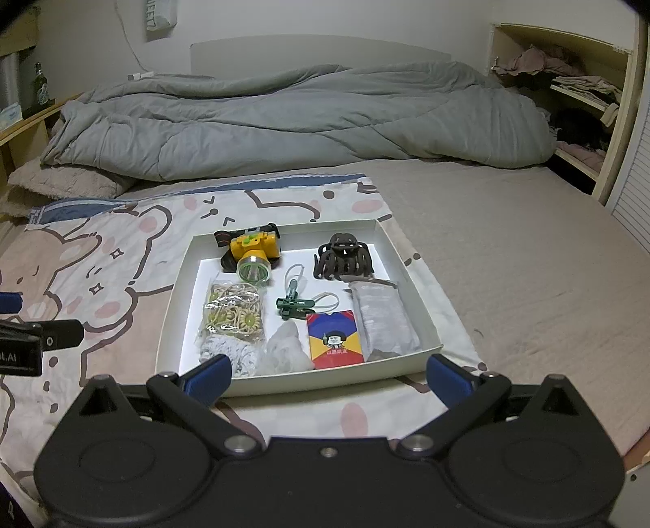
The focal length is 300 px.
The yellow headlamp seen at (254, 254) lies at roughly 42.3 cm from the camera.
From where the picture was taken, the white tray seen at (179, 284) is about 38.8 cm away.
From the yellow headlamp seen at (254, 254) to the grey duvet seen at (284, 122) it is 52.7 cm.
Relative to the camera, the grey duvet seen at (284, 122) sits at a depth of 75.7 cm.
The depth of the colourful card pack seen at (335, 339) is 35.1 cm.
The nearer to the camera, of pixel (180, 449) and the green clip seen at (295, 307), is pixel (180, 449).
